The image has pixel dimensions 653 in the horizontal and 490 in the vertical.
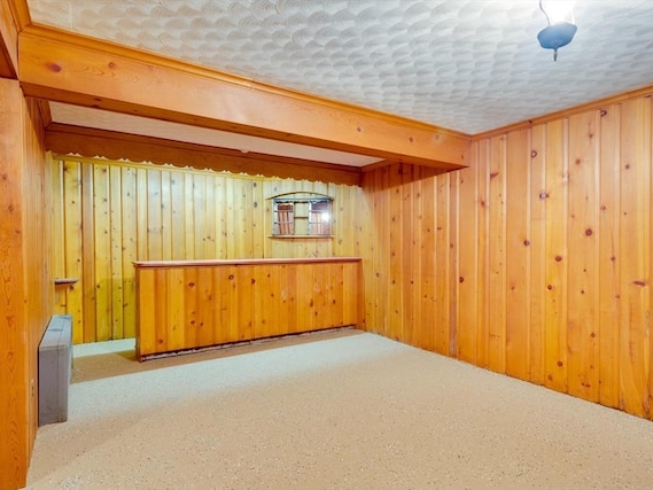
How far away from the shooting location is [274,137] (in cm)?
240

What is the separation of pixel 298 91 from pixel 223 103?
0.48 metres

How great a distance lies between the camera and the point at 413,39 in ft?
5.48

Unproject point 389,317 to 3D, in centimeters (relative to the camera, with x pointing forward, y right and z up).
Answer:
(415, 72, -82)

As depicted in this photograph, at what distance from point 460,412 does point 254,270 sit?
2415 mm

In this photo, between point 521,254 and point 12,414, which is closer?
point 12,414

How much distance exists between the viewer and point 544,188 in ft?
8.82

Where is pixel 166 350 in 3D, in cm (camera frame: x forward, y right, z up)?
(346, -148, -98)

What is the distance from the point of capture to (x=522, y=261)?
2.86 m

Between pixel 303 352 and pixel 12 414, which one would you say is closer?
pixel 12 414

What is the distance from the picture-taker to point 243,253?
16.3 ft

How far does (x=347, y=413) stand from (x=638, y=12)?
2.45m

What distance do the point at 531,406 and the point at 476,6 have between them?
7.69ft

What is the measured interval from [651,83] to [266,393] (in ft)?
10.2

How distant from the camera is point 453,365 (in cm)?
320

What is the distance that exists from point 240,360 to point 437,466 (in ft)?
6.86

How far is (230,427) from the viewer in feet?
7.11

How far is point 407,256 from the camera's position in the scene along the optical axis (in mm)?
3893

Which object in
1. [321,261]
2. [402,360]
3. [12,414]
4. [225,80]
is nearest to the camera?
[12,414]

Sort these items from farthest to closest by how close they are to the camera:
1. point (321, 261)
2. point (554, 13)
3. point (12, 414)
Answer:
1. point (321, 261)
2. point (12, 414)
3. point (554, 13)

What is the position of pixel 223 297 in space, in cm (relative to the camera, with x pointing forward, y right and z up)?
(374, -104, -53)

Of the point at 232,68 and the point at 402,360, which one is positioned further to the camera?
the point at 402,360

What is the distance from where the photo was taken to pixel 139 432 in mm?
2124
